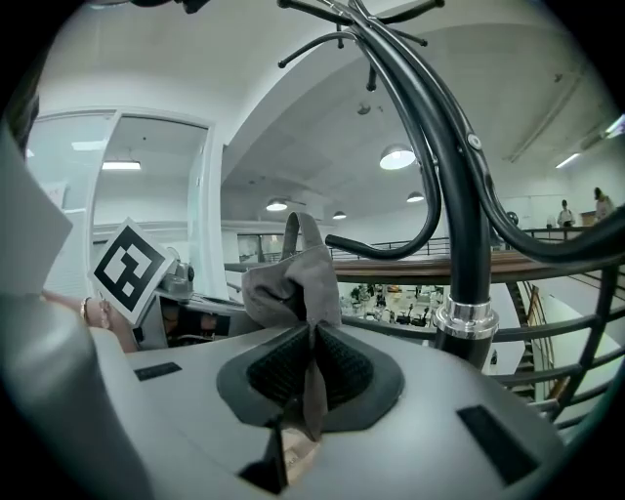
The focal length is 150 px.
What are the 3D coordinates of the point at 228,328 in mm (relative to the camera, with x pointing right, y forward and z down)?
(-79, 116, 74)

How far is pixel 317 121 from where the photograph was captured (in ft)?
7.079

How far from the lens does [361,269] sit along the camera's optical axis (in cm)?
45.9

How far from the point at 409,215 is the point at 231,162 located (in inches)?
194.34

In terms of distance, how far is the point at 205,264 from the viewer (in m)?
1.017

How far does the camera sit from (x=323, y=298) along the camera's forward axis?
0.108m

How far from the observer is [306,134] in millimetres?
2440

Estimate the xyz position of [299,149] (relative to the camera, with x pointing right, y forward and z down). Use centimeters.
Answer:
(-31.1, 288.1, -215.5)

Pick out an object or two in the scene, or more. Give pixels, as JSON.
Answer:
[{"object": "cap", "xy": [288, 278]}]

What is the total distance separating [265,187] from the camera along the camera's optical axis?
13.568 feet

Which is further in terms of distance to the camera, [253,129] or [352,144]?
[352,144]

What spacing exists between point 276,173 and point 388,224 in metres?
3.874

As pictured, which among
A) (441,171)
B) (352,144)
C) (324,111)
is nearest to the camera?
(441,171)

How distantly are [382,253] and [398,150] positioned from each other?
84.65 inches

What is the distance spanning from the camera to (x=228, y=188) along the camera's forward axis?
12.074ft

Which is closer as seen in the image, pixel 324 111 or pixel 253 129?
pixel 253 129

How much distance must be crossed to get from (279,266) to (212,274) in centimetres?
122.3

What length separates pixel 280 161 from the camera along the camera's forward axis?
10.477ft
